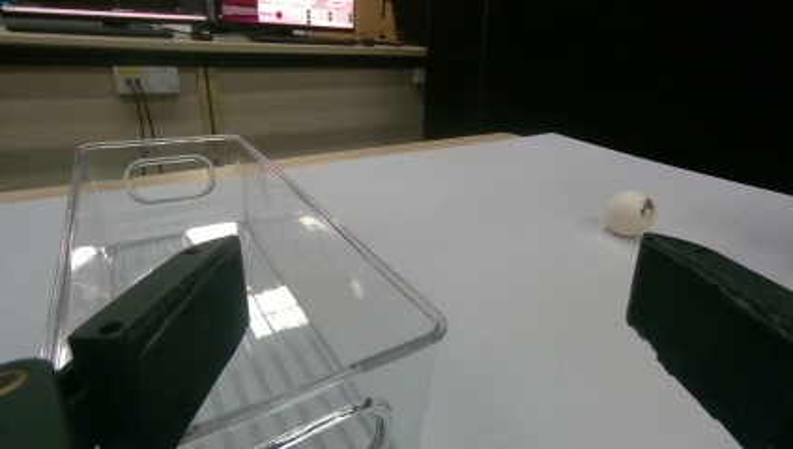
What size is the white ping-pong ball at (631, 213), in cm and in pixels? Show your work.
Real span ≈ 3.8 cm
Edge pixels: (631, 191), (631, 236)
Span in pixels = 236 - 191 = 45 px
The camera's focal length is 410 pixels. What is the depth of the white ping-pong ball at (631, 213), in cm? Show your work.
Distance = focal length * real span / span in pixels = 410 * 3.8 / 45 = 34.6 cm
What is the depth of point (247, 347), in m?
0.213
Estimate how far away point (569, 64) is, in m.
1.125
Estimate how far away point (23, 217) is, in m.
0.325
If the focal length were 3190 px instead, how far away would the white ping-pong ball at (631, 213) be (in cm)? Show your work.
Distance = focal length * real span / span in pixels = 3190 * 3.8 / 45 = 269.4 cm
